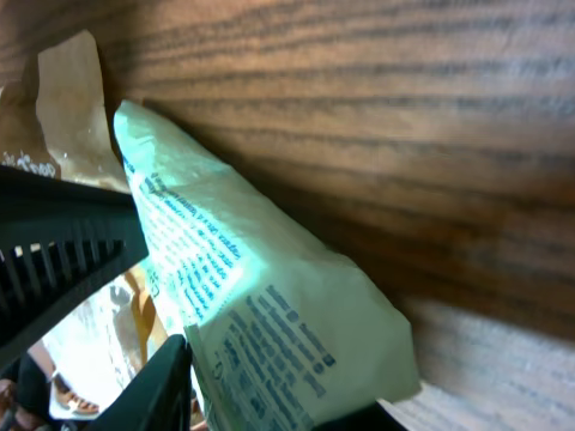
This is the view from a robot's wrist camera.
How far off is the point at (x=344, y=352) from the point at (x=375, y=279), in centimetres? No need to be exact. I get 3 centimetres.
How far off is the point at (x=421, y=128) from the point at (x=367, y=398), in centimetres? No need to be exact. I get 5 centimetres.
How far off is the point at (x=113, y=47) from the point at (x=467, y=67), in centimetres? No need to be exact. I get 12 centimetres.
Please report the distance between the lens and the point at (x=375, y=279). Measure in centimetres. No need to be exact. I'd estimate 10 centimetres.
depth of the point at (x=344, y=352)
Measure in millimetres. About 70 millimetres from the camera.
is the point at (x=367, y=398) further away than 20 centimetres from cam No.
